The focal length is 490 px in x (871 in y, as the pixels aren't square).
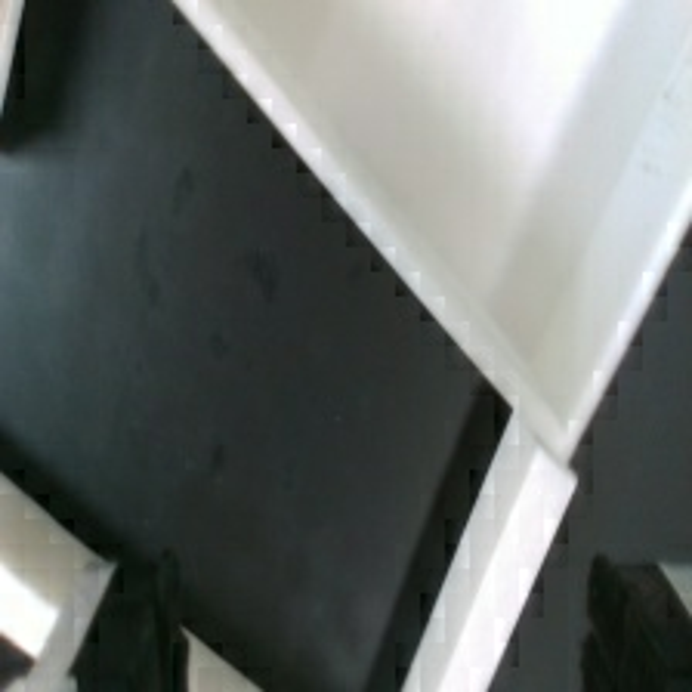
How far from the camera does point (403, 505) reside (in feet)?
0.832

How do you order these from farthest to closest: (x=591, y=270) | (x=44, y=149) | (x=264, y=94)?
(x=44, y=149), (x=591, y=270), (x=264, y=94)

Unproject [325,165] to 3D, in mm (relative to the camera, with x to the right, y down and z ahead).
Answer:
(-5, -21, 103)

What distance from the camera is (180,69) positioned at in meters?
0.217

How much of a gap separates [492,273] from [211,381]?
0.510 ft

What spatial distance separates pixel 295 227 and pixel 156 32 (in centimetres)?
7.6

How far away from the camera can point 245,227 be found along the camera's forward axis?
229mm

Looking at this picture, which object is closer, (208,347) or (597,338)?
(597,338)

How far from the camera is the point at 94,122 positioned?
0.222 m

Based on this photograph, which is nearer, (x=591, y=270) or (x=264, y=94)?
(x=264, y=94)

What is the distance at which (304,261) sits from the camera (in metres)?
0.232

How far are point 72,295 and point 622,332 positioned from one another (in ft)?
0.765

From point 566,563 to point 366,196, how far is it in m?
0.203

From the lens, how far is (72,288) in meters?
0.236

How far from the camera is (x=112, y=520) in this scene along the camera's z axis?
0.258 meters

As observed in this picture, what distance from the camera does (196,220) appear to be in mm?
229

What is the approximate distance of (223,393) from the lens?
24.4 cm

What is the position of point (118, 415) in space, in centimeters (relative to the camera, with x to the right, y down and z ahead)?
(-11.7, 2.1, 24.7)

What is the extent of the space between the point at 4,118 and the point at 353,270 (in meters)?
0.164

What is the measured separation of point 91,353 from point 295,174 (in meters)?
0.114

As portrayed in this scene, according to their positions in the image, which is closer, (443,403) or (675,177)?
(675,177)

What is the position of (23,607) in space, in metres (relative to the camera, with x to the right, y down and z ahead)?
(-0.157, 0.072, 0.234)

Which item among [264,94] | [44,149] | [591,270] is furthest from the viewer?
[44,149]
